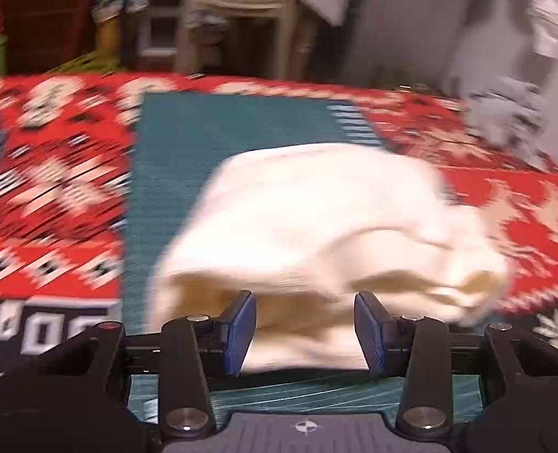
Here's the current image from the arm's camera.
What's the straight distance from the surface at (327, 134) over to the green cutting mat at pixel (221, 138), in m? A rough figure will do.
about 0.13 meters
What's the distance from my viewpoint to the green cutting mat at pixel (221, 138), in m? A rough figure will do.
about 0.43 meters
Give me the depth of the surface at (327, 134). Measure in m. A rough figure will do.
about 0.48 meters
